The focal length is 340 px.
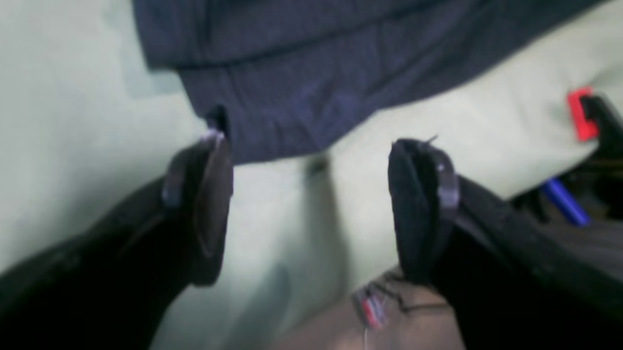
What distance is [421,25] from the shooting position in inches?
7.22

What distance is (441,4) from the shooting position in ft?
0.617

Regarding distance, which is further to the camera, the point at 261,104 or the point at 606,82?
the point at 606,82

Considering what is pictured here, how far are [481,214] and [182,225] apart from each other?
0.065 m

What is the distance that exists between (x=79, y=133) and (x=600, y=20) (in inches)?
12.57

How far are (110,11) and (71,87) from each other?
1.37 inches

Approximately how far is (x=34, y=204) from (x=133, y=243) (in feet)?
0.317

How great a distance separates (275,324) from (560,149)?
0.210 metres

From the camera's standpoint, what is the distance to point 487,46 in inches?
7.72

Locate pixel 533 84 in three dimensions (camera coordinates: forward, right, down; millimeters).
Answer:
(210, 138, -56)

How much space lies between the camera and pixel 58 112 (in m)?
0.134

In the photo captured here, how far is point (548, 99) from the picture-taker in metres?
0.214

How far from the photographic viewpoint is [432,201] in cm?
7.6

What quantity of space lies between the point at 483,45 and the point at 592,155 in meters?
0.121

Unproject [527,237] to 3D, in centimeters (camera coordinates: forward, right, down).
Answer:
(6.4, 4.2, 1.2)

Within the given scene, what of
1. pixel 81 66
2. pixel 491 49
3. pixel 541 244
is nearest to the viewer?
pixel 541 244

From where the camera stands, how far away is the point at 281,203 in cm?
16.0

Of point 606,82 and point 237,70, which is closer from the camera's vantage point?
point 237,70

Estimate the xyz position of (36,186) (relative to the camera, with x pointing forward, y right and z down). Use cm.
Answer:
(13.1, -10.7, 0.5)

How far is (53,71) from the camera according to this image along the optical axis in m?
0.133

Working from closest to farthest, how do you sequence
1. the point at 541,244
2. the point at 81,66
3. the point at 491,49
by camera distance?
1. the point at 541,244
2. the point at 81,66
3. the point at 491,49

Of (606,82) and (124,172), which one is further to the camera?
(606,82)

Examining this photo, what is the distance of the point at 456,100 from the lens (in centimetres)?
19.2
